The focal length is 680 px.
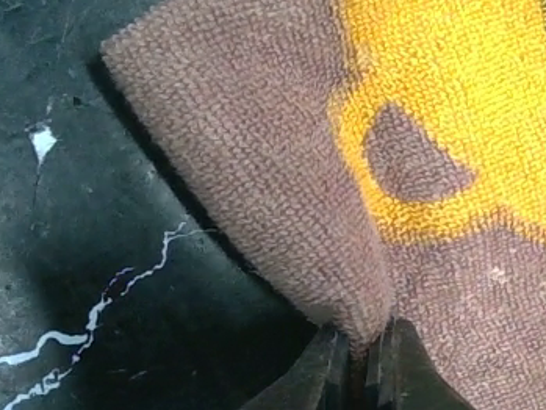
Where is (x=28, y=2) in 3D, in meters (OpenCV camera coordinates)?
(-0.042, -0.036, 0.134)

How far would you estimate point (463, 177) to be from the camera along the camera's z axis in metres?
0.139

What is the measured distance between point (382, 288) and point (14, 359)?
0.072 m

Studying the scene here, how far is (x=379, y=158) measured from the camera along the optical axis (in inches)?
5.38

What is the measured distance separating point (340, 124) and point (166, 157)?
35mm

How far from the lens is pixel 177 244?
0.469ft

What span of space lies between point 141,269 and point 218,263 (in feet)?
0.049

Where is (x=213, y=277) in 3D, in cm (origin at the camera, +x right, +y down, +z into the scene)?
(-1.2, 1.5, 14.5)

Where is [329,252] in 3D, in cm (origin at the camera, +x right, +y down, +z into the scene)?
(1.1, 0.9, 13.1)

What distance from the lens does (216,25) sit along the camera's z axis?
12.8 centimetres

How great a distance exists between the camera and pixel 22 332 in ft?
0.453

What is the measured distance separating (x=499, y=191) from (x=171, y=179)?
0.224 ft

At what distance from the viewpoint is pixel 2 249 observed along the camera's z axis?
0.136 m

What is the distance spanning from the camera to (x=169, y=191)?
14.2cm

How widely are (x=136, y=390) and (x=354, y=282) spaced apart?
50mm

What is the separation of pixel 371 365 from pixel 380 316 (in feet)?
0.040

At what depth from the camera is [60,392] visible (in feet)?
0.461

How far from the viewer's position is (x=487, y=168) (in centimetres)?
14.0
